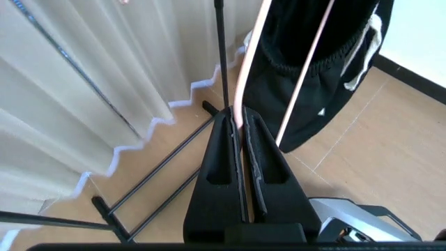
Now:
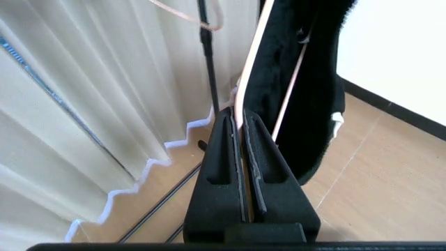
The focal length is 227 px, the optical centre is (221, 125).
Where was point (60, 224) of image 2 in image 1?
[71, 174]
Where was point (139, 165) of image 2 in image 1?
[144, 123]
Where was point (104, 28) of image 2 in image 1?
out of view
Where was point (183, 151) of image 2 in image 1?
[187, 111]
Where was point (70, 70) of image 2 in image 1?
[72, 21]
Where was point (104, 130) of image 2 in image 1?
[109, 87]
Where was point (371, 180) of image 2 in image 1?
[370, 142]
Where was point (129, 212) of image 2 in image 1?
[136, 168]
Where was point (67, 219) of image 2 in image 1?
[77, 171]
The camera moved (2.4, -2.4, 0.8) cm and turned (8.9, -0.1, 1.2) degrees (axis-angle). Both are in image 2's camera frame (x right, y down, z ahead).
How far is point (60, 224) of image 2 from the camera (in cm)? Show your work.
Same point in image 1: (71, 174)
Lens distortion: small
With the camera's turn undone = (71, 174) rotated by (-8.9, 0.1, -1.2) degrees = (66, 216)
Disparity in y = 216 - 224 = -8 px, too small to triangulate
Estimated depth ≈ 101.3 cm
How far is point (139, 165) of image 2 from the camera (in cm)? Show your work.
Same point in image 1: (144, 123)
Lens distortion: small
With the camera's turn undone = (144, 123) rotated by (-8.9, 0.1, -1.2) degrees = (144, 160)
Disparity in x = 144 - 139 = 5 px, too small to triangulate
Estimated depth ≈ 117.6 cm
